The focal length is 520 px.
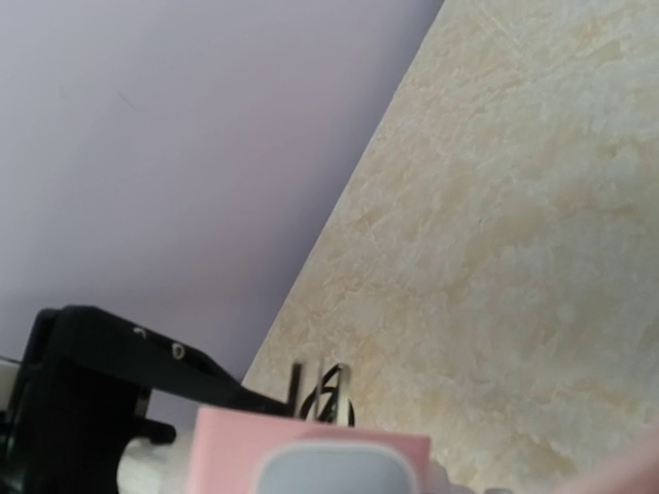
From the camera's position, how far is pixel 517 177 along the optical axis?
1.467 ft

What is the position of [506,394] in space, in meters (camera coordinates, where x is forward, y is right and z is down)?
(0.360, 0.131, 0.106)

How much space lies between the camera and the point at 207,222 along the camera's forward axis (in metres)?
0.686

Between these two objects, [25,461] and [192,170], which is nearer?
[25,461]

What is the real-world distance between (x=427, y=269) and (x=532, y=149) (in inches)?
5.79

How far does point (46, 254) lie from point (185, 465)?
1.864ft

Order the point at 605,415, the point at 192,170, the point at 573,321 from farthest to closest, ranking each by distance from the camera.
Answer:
the point at 192,170
the point at 573,321
the point at 605,415

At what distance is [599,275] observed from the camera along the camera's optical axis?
13.38 inches

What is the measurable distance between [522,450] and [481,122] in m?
0.332

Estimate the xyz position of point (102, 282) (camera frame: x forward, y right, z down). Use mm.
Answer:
(642, -285, 45)

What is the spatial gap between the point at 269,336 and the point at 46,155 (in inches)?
14.27

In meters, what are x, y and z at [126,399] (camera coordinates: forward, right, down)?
(0.199, -0.079, 0.061)

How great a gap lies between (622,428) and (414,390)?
0.614 feet

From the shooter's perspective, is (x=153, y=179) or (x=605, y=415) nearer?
(x=605, y=415)

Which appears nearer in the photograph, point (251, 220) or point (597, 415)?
point (597, 415)

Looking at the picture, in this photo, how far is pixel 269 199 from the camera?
2.350ft

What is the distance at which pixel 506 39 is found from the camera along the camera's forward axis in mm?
550

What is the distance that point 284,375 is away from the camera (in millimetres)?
615

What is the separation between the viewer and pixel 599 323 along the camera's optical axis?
32.3cm

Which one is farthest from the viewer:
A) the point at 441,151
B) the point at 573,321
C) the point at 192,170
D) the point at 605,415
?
the point at 192,170

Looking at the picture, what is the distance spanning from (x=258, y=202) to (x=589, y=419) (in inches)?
20.19

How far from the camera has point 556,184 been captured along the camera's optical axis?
0.407 metres

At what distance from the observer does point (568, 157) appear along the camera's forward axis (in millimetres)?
407
